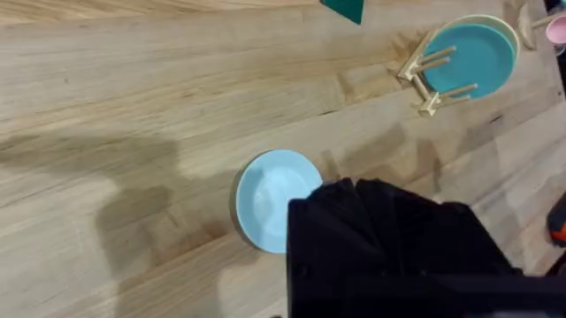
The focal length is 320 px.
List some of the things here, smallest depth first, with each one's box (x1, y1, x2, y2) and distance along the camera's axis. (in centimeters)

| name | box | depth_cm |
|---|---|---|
| light blue plate | [235, 149, 322, 254] | 35.4 |
| pale yellow plate | [443, 14, 521, 62] | 42.2 |
| light blue plate | [424, 24, 515, 98] | 43.7 |
| wooden mug holder | [397, 29, 478, 117] | 48.2 |
| wooden mug holder | [518, 3, 566, 50] | 70.1 |
| black and orange object | [547, 193, 566, 247] | 70.4 |

